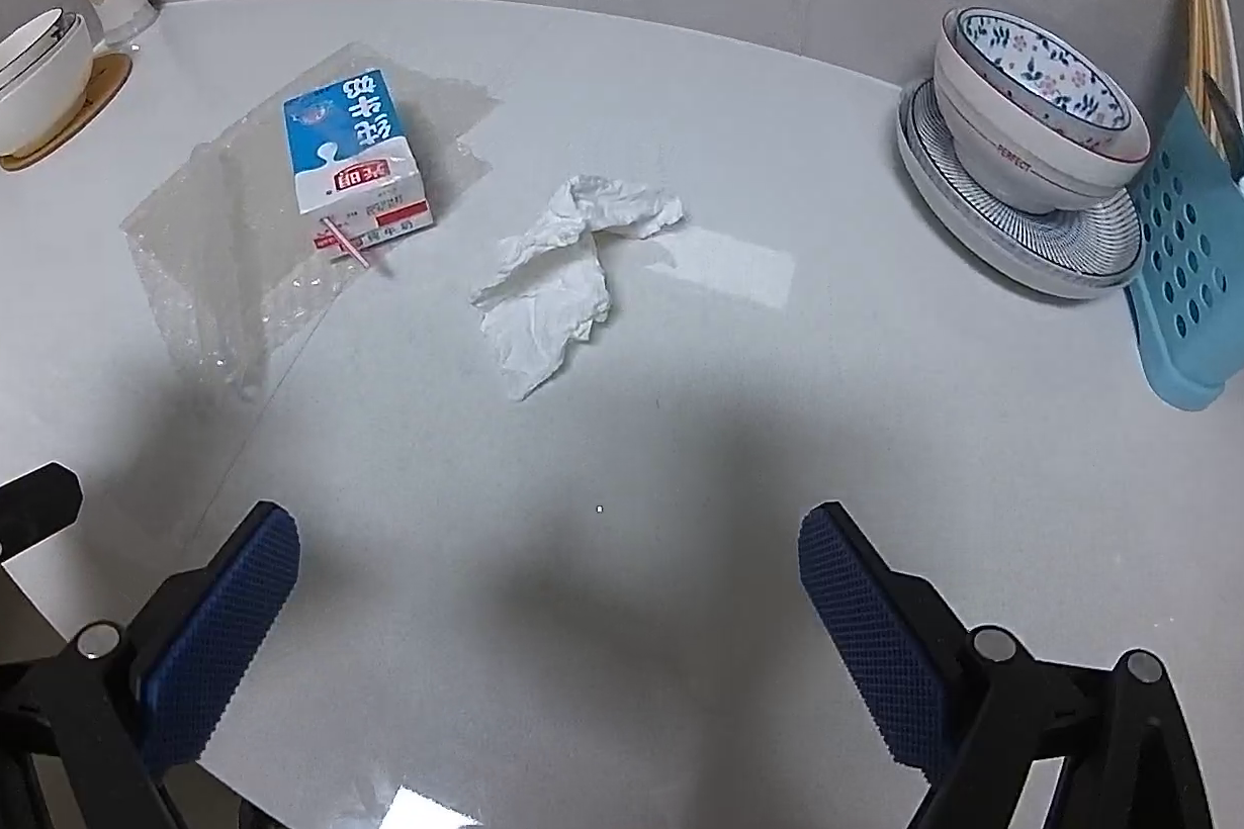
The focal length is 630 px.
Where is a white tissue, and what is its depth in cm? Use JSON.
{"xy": [541, 303], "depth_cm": 28.3}
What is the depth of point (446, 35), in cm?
44.4
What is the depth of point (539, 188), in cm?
34.3
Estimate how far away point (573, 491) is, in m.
0.249
